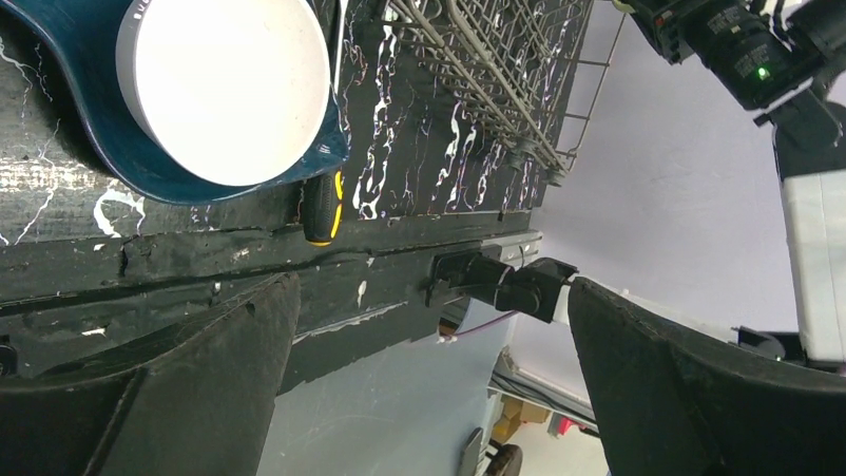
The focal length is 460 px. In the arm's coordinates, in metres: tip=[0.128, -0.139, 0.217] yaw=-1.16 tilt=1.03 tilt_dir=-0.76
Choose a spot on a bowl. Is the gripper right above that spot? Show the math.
Bowl: pixel (222, 57)
Spot straight below the gripper: (146, 167)
Gap right in the image ~ 0.036 m
Gap up in the image ~ 0.051 m
Image right, in the arm's axes = (cos(yaw), sin(yaw)) = (cos(-1.16), sin(-1.16)) = (0.399, -0.917)
Image up, in the arm's axes = (-sin(yaw), cos(yaw)) = (0.917, 0.399)
Move = gap right * image right + gap up * image up = 0.036 * (0.399, -0.917) + 0.051 * (0.917, 0.399) = (0.061, -0.013) m
Target = tip + move = (0.128, -0.139) + (0.061, -0.013) = (0.189, -0.152) m
Distance to move = sqrt(0.061**2 + (-0.013)**2) = 0.062 m
Lined up (within 0.02 m)? 0.062 >= 0.02, so no
